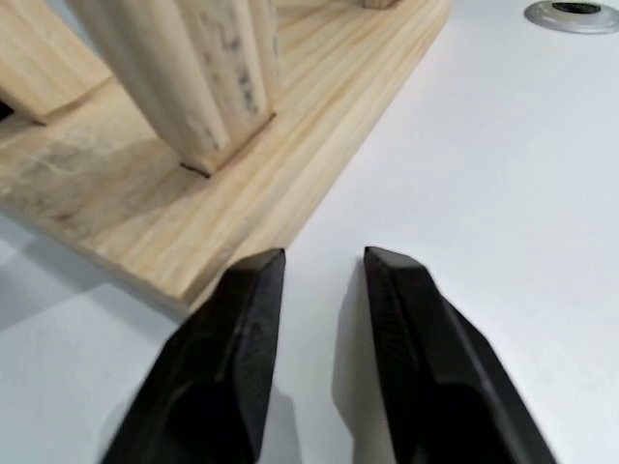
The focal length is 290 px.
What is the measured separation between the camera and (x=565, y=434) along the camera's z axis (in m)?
0.073

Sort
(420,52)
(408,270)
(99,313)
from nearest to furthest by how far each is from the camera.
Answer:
1. (408,270)
2. (99,313)
3. (420,52)

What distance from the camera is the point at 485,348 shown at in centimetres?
6.0

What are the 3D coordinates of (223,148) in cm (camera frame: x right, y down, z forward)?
(-2.9, -3.2, 9.6)

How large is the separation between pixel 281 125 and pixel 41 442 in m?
0.130

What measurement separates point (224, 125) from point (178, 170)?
0.097 feet

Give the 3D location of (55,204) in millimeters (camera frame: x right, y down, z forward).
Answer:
(-95, -15, 108)

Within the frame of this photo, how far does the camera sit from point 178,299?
0.264 feet

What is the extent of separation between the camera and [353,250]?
0.107 metres

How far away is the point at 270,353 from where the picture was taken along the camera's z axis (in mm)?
80

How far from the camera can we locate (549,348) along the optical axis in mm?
85

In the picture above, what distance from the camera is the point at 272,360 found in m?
0.082

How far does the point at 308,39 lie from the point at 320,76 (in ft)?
0.149

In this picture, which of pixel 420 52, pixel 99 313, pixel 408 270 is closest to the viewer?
pixel 408 270

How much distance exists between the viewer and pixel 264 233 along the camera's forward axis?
10.1cm

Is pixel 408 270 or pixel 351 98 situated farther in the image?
pixel 351 98

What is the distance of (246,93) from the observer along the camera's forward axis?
0.300 ft

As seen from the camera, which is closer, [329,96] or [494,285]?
[494,285]

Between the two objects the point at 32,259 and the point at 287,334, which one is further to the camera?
the point at 32,259

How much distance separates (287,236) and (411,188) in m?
0.054

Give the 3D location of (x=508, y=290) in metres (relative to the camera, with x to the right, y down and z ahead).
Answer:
(0.063, 0.014, 0.095)

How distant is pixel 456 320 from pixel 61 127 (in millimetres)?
187

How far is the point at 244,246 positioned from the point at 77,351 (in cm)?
6.7
